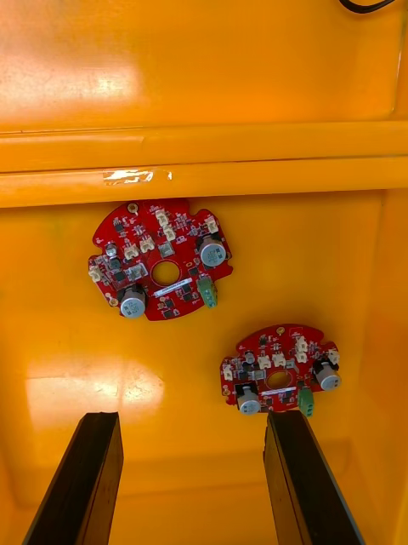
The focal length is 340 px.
What's the depth to point (157, 479)?
A) 0.295m B) 0.095m C) 0.167m
A

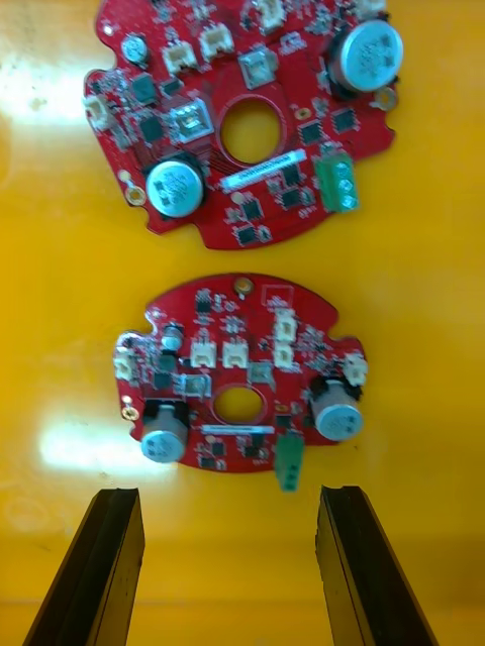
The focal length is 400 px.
What's the depth to point (215, 340)?
A) 0.140m B) 0.092m
A

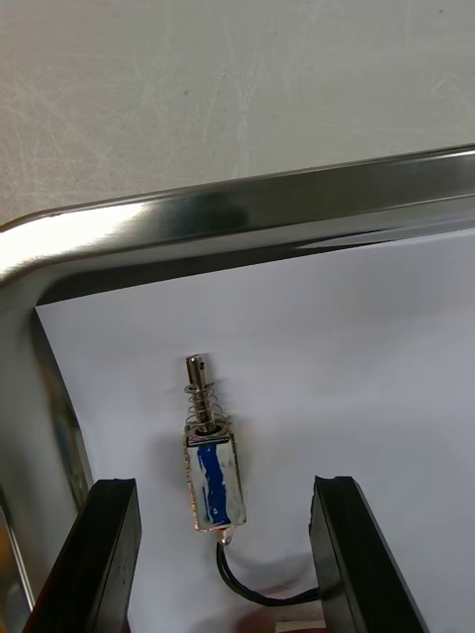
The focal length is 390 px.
What's the depth to point (43, 350)?
A) 0.063m B) 0.200m C) 0.112m D) 0.357m
C

